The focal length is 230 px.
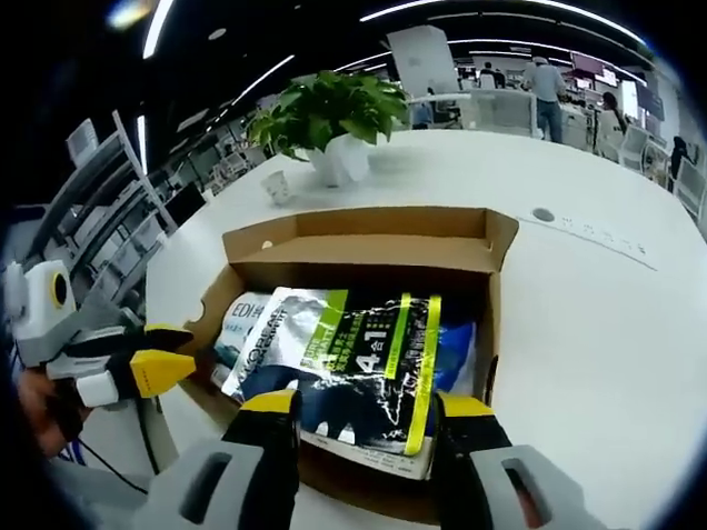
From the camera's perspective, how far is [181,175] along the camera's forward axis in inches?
175.49

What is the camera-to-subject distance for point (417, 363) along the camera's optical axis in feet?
0.442

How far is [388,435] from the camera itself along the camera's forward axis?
0.345 feet

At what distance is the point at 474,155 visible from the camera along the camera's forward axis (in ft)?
1.724

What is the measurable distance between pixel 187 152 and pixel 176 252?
5.752 metres

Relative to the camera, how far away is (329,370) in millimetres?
148

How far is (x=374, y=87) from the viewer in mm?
407

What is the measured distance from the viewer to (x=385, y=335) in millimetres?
159

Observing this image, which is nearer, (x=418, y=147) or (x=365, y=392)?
(x=365, y=392)

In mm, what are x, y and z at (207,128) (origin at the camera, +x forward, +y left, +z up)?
(4331, 3687, 3519)

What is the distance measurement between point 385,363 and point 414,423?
0.147 ft

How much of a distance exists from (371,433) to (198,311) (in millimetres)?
418

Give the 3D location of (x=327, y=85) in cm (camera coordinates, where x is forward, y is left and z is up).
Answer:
(39.0, 6.0, 38.5)

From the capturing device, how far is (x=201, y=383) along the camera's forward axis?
204 millimetres

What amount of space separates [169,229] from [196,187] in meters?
0.825

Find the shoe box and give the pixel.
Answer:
(365,241)

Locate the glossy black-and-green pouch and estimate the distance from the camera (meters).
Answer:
[359,355], 0.152 meters

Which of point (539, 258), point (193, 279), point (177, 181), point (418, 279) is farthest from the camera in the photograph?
point (177, 181)

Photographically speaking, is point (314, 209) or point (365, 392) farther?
point (314, 209)
